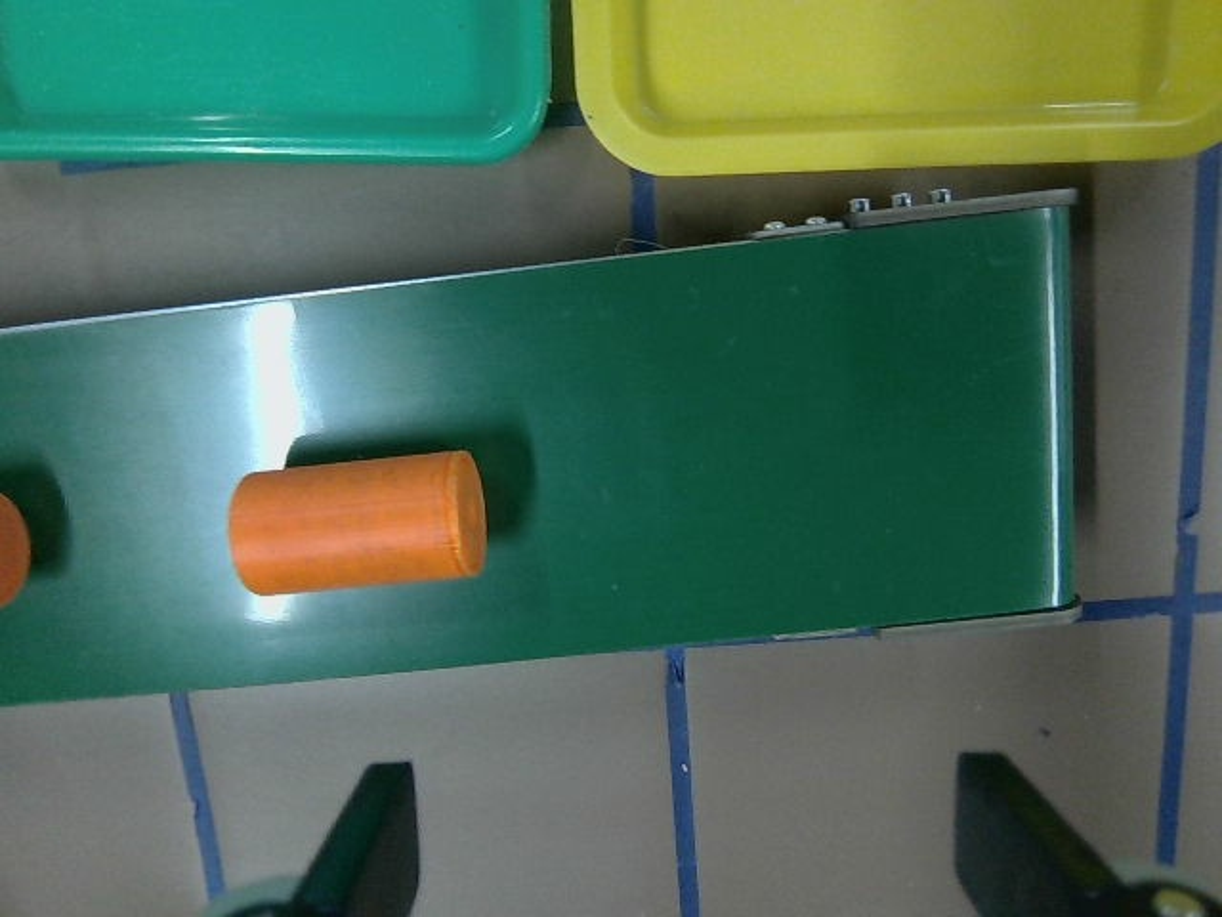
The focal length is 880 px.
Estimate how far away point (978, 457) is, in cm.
32.7
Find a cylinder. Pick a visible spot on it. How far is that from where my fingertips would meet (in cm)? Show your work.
Where the fingertips would meet: pixel (681, 785), depth ≈ 16.0 cm
Cylinder: pixel (379, 520), depth ≈ 30.6 cm
Ahead = object depth - fingertip depth = 30.6 - 16.0 = 14.6 cm
Right of the fingertips ≈ -9.5 cm
Down from the fingertips ≈ -3.7 cm
Straight-line distance = √(ahead² + right² + down²) = √(14.6² + (-9.5)² + (-3.7)²) = 17.8 cm
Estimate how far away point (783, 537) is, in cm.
33.5
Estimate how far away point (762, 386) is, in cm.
32.4
